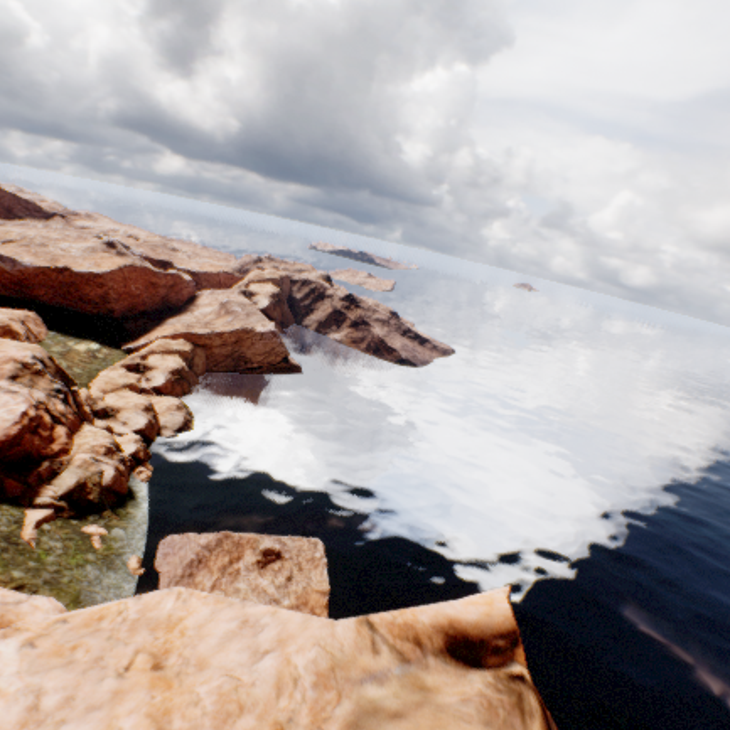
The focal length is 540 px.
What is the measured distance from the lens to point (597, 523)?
63.1 metres

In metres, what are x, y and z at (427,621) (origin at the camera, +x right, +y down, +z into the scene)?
(1.42, 6.00, 12.25)

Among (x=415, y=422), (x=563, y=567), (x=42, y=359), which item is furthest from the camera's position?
(x=415, y=422)

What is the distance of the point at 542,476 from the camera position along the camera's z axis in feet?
237

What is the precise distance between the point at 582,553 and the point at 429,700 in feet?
168

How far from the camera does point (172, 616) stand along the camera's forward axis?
10864 mm

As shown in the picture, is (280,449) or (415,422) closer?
(280,449)

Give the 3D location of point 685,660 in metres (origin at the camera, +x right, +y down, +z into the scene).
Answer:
(25.68, 24.00, 43.77)

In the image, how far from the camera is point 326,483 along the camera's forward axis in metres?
56.6

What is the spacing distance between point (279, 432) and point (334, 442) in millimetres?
7042

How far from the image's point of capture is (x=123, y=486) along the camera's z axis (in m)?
44.2

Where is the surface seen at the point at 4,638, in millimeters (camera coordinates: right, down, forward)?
(-6825, 5180, 9353)

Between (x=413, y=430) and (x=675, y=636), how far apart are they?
3869 centimetres

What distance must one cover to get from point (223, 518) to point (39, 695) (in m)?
39.3

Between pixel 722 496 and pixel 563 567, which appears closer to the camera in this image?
pixel 563 567

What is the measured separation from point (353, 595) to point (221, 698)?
3415 centimetres

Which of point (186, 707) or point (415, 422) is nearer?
point (186, 707)

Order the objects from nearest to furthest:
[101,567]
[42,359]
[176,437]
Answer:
[101,567] < [42,359] < [176,437]

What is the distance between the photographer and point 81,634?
10.1 m

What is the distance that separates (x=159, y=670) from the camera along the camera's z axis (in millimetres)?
9455

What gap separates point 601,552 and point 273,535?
34.8 meters

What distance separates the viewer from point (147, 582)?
120 feet

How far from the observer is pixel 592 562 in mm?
54600
